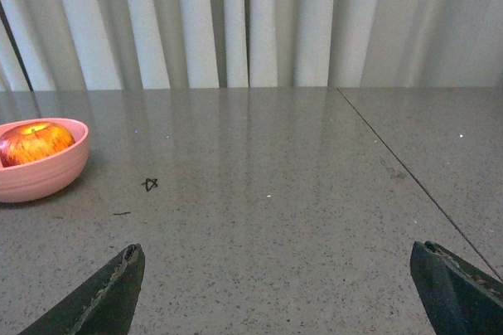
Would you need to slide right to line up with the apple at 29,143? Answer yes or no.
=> no
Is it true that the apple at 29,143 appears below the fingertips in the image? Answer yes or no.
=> No.
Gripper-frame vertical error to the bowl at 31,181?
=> The TCP, moving up or down in the gripper's own frame to center on the bowl at 31,181, needs to go 8.8 cm down.
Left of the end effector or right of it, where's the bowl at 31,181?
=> Easy: left.
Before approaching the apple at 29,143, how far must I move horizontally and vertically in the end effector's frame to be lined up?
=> The gripper should go 22.3 cm left and 6.7 cm down.
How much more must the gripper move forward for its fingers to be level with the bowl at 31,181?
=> Approximately 18.7 cm.
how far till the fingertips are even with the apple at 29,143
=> 22.8 cm or so.
